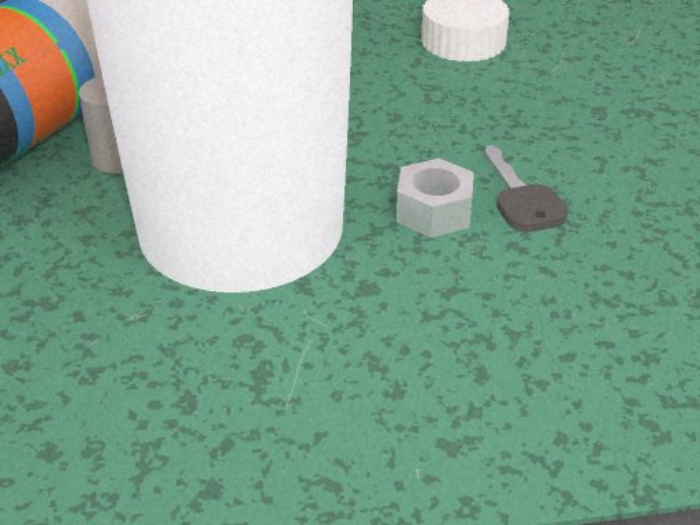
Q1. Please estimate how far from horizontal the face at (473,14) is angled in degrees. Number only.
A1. 0

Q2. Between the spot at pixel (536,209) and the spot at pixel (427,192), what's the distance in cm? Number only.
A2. 3.9

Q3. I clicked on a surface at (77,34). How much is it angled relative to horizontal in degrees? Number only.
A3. 53

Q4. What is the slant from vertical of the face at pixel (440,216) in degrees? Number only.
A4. 0

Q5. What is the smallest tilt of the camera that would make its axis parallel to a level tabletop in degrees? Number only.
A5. 39

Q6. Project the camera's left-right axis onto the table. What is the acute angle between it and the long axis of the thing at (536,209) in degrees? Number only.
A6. 74

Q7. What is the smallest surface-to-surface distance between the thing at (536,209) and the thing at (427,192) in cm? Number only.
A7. 0.9

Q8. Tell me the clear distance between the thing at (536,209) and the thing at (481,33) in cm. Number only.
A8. 7.1

